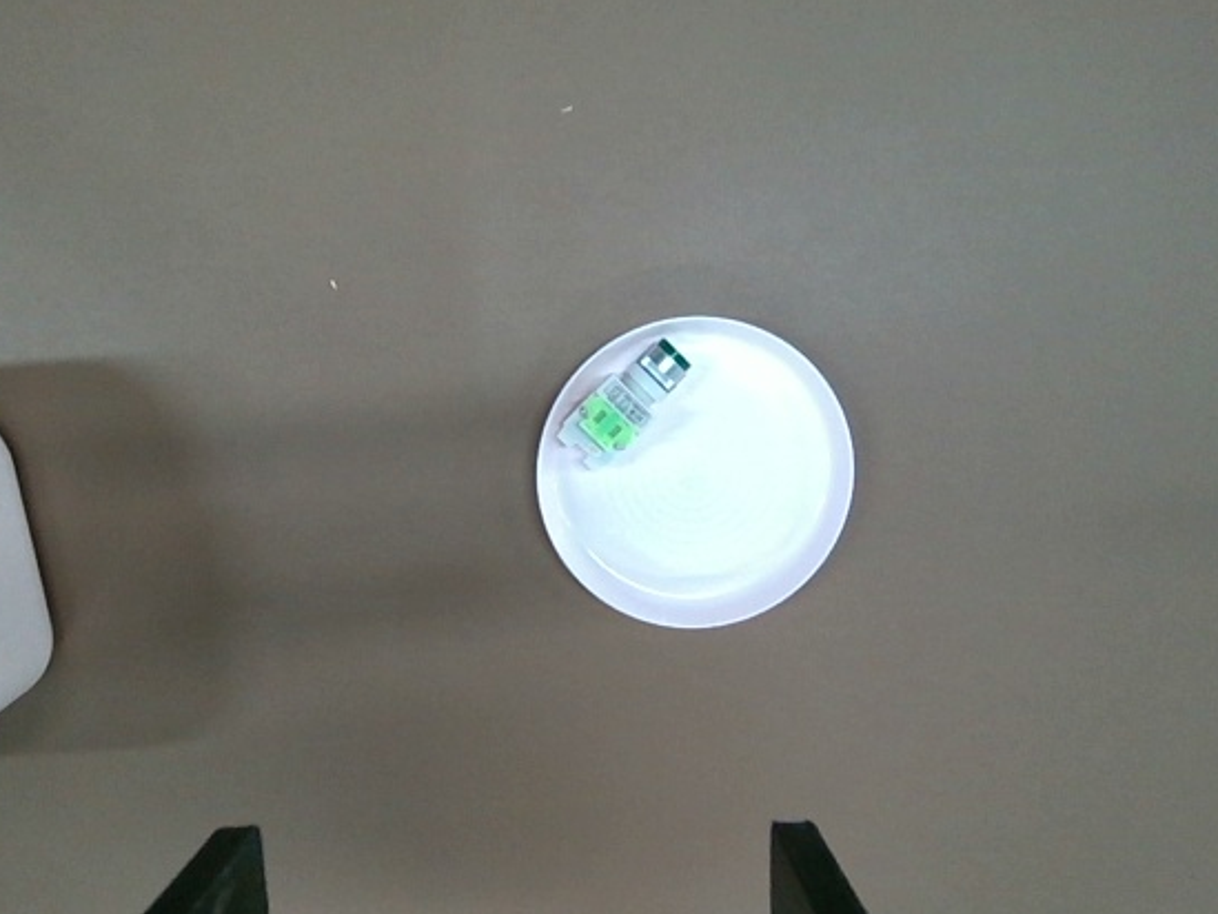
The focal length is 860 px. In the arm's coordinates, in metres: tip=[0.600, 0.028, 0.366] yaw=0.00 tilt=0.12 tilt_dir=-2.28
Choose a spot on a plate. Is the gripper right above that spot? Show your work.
Plate: at (699, 529)
Spot straight below the gripper: (598, 502)
Error right in the image ≈ 0.061 m
Error up in the image ≈ -0.017 m
Image right, in the arm's axes = (cos(yaw), sin(yaw)) = (cos(0.00), sin(0.00)) = (1.000, 0.000)
Image up, in the arm's axes = (-sin(yaw), cos(yaw)) = (0.000, 1.000)
Move = error right × image right + error up × image up = 0.061 × (1.000, 0.000) + (-0.017) × (0.000, 1.000) = (0.061, -0.017) m
Goal = tip + move = (0.600, 0.028) + (0.061, -0.017) = (0.661, 0.011) m
Length of the move = √(0.061² + (-0.017)²) = 0.063 m
Lined up (within 0.02 m)? 0.063 ≥ 0.02, so no
